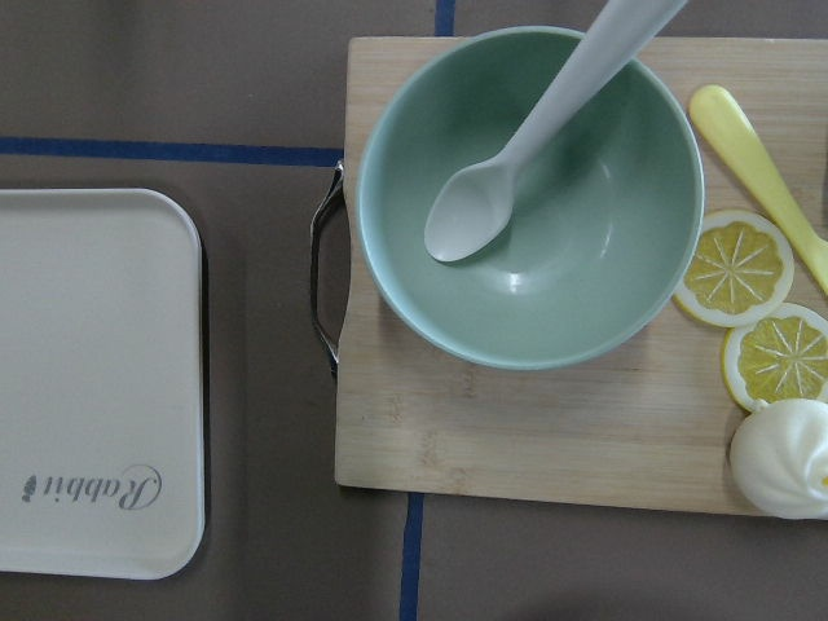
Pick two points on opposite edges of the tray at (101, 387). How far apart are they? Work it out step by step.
Real size ~ 22.6 cm
Edges: (102, 190), (102, 576)
Apparent size = 576 - 190 = 386 px
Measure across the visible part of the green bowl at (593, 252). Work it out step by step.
Real size ~ 13.5 cm
Edges: (375, 126), (682, 273)
Apparent size = sqrt((682 - 375)**2 + (273 - 126)**2) = 340 px
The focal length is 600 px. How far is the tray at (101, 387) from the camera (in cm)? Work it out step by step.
Depth = focal length * real size / apparent size = 600 * 22.6 / 386 = 35.1 cm
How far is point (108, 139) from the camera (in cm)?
34.3
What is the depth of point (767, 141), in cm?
29.6
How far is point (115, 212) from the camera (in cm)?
34.5
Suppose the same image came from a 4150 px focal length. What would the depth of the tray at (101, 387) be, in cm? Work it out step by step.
Depth = focal length * real size / apparent size = 4150 * 22.6 / 386 = 243.0 cm
